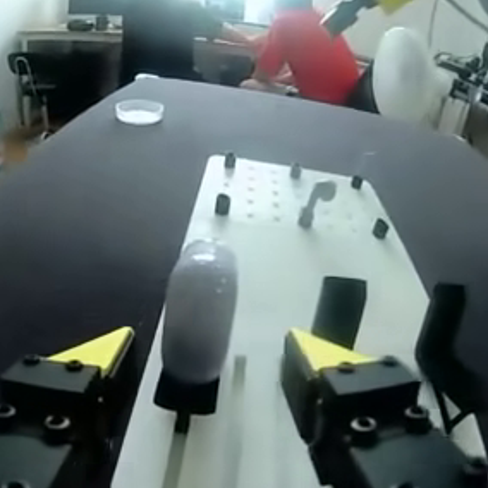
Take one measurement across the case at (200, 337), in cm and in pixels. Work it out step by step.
Physical size ≈ 2.2 cm
Edges: (162, 331), (229, 342)
Apparent size = √((229 - 162)² + (342 - 331)²) = 68 px
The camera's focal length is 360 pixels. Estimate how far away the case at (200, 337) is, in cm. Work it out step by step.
Distance from the camera = focal length × physical size / apparent size = 360 × 2.2 / 68 = 11.6 cm
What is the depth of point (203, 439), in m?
0.112
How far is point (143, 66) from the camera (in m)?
1.522
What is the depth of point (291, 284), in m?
0.196
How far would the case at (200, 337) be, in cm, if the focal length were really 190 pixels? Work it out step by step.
Distance from the camera = focal length × physical size / apparent size = 190 × 2.2 / 68 = 6.1 cm
